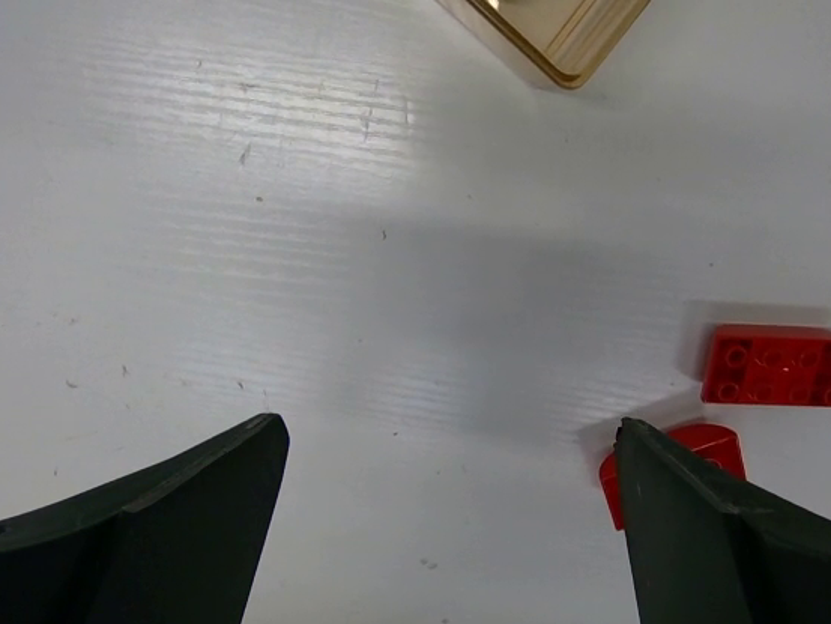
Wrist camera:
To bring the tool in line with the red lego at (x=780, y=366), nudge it right.
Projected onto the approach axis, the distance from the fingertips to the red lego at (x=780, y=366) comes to 8 centimetres.
